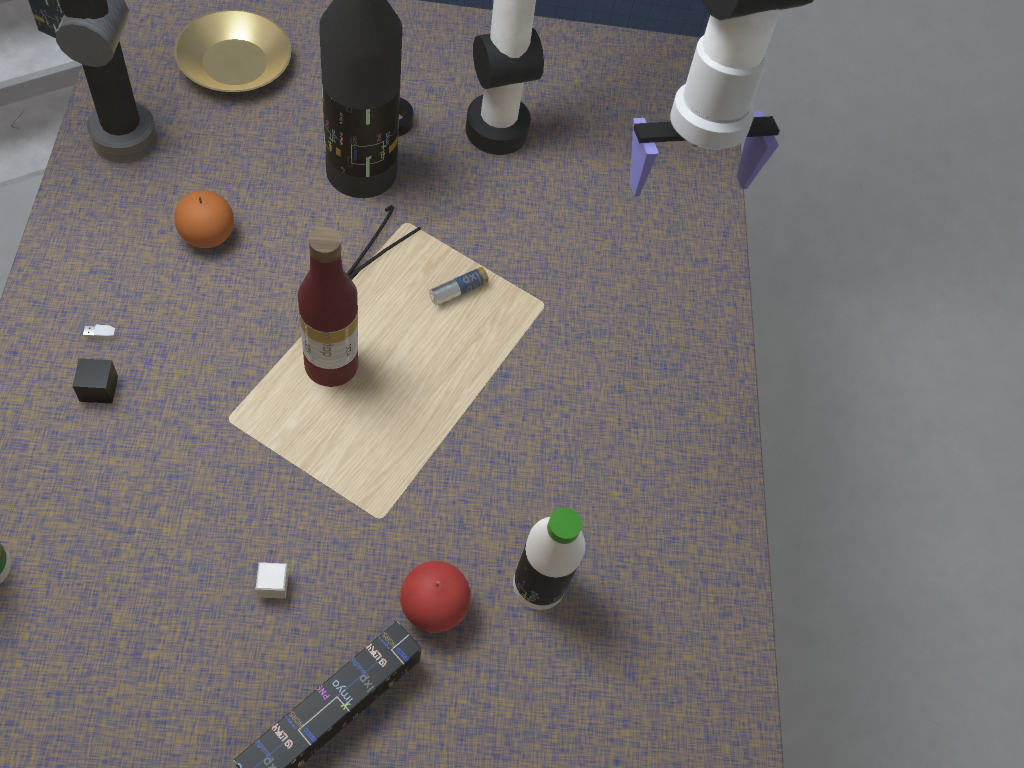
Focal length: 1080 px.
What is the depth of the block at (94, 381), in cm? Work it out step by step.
Actual size ≈ 4.6 cm
Endpoints: (93, 402), (96, 359)
Size in pixels = √((96 − 93)² + (402 − 359)²) = 43 px
Distance = focal length × actual size ÷ size in pixels = 1080 × 4.6 ÷ 43 = 115.5 cm
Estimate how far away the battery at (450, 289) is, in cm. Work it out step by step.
Actual size ≈ 7.4 cm
Endpoints: (431, 298), (486, 273)
Size in pixels = √((486 − 431)² + (298 − 273)²) = 60 px
Distance = focal length × actual size ÷ size in pixels = 1080 × 7.4 ÷ 60 = 133.2 cm
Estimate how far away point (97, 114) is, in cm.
127.6
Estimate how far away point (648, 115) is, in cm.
145.5
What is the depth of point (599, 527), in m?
1.152
